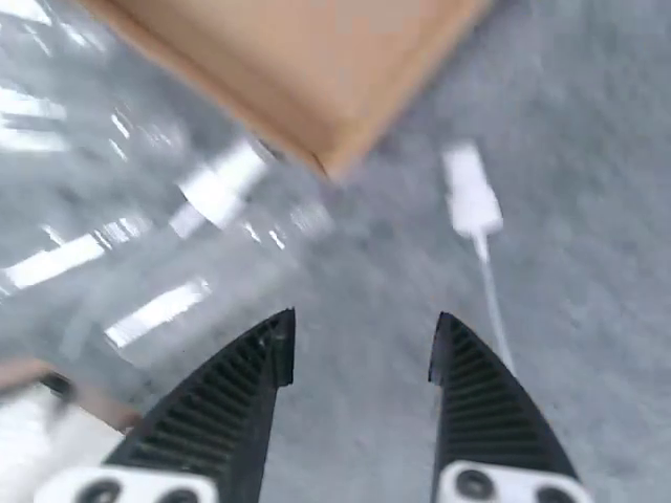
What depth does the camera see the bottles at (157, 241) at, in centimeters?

24.0 cm

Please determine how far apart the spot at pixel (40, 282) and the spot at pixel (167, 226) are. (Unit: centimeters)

7.1 cm

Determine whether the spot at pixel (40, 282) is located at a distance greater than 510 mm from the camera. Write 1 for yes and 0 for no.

0

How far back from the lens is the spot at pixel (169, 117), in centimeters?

22.3 cm

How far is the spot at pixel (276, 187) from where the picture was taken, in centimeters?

23.7 cm

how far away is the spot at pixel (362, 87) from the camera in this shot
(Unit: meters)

0.228 m

